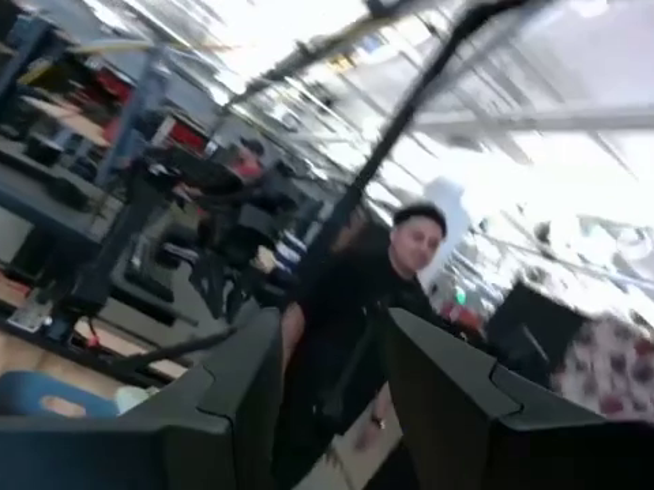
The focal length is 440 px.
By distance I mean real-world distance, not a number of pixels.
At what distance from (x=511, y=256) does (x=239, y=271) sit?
451.7cm

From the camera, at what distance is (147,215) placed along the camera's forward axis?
0.811 metres

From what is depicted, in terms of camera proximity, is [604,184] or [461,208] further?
[461,208]

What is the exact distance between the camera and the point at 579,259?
413.3 centimetres

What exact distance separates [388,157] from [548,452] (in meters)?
0.931

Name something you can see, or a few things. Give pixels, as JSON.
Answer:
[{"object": "person", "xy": [353, 294]}]

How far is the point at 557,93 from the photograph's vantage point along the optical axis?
305.1 centimetres

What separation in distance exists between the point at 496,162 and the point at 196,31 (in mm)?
3225

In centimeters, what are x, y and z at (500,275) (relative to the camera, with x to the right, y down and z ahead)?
(174.7, 31.2, 460.3)

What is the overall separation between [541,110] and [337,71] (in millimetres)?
2108

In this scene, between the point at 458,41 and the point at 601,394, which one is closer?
the point at 458,41

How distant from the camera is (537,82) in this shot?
3064mm

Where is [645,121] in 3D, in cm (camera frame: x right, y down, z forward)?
(186.7, -72.6, 273.4)

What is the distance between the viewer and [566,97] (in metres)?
3.036

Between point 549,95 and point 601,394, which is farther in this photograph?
point 549,95

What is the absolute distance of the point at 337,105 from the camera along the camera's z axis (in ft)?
16.333

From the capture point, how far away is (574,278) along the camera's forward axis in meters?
4.126

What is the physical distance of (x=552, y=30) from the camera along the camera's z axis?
264.2 cm
